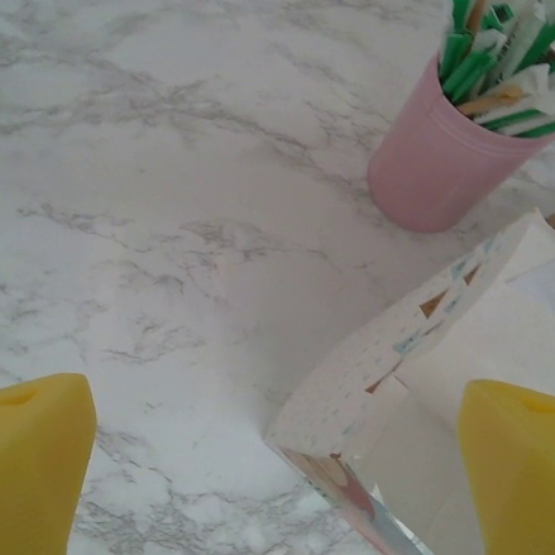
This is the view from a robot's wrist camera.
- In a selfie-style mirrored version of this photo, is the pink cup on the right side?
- No.
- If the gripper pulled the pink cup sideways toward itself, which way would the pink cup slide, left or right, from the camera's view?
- Left.
